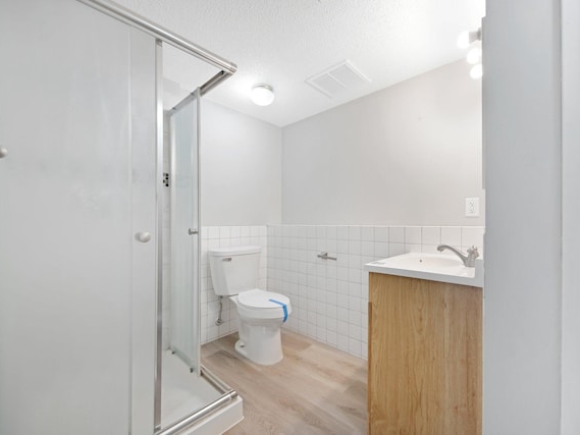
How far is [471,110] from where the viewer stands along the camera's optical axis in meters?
1.39

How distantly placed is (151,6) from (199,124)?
556 mm

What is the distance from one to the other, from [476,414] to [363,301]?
38.9 inches

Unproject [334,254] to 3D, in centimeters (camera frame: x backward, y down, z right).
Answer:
(-197, 31, 39)

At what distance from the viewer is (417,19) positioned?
119cm

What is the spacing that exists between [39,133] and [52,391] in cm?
85

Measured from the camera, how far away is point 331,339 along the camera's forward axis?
6.39 ft

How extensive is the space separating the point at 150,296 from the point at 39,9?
1.05 m

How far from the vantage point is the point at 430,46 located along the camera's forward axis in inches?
53.8

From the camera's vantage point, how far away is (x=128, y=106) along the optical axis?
38.2 inches

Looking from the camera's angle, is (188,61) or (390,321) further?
(188,61)

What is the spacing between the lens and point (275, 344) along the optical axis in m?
1.76

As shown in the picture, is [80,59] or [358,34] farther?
[358,34]

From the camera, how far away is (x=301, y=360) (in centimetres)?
176

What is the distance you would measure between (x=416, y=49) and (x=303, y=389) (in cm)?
219

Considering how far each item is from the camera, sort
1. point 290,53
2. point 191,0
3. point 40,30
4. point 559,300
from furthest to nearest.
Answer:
point 290,53 → point 191,0 → point 40,30 → point 559,300

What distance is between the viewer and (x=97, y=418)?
905mm

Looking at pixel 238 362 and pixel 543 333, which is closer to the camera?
pixel 543 333

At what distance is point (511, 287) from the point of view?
0.34 metres

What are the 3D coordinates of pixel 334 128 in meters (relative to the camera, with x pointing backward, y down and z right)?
(-2.13, -0.80, 0.42)

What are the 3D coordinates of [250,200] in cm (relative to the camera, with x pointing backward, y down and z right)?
(-237, -17, -38)

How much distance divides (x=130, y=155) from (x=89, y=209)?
0.25m

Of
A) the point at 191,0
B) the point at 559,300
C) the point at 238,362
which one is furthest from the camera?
the point at 238,362
